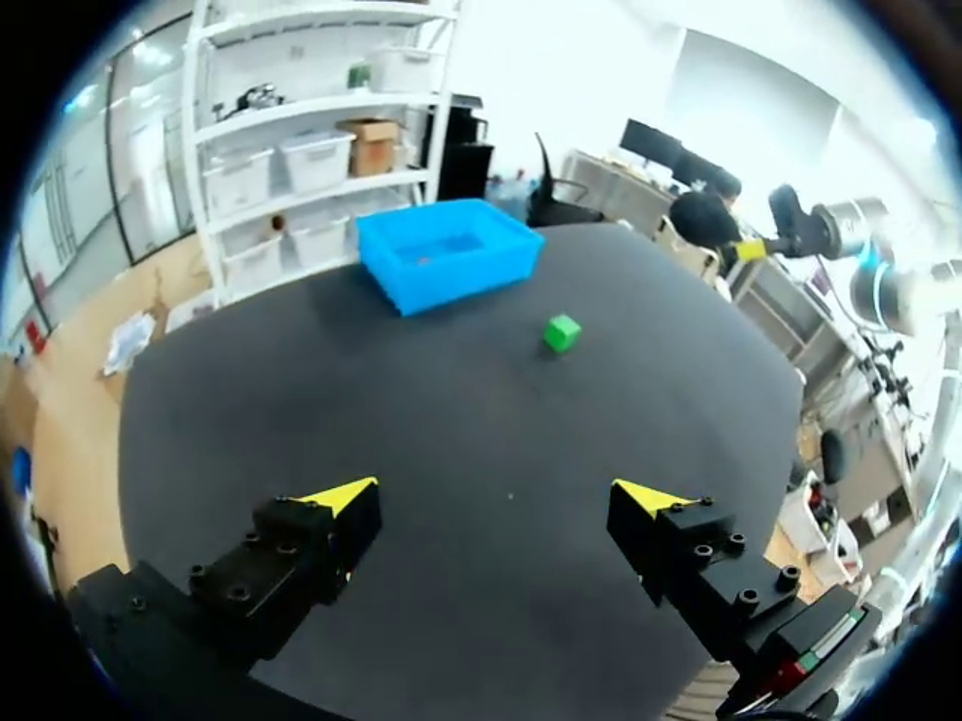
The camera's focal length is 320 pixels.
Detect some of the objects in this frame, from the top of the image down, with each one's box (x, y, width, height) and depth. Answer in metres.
1. cardboard box: [337, 119, 63, 58], 1.050 m
2. black computer monitor: [621, 120, 61, 48], 2.192 m
3. white storage box: [281, 131, 74, 63], 0.916 m
4. black office chair: [528, 134, 76, 94], 1.463 m
5. black computer monitor: [672, 149, 48, 39], 1.973 m
6. white metal shelf: [207, 170, 223, 64], 1.133 m
7. blue plastic bin: [356, 200, 188, 115], 0.467 m
8. white storage box: [290, 216, 59, 53], 1.261 m
9. white storage box: [225, 236, 58, 60], 1.100 m
10. white metal shelf: [228, 251, 131, 51], 1.407 m
11. green cube: [544, 315, 38, 38], 0.370 m

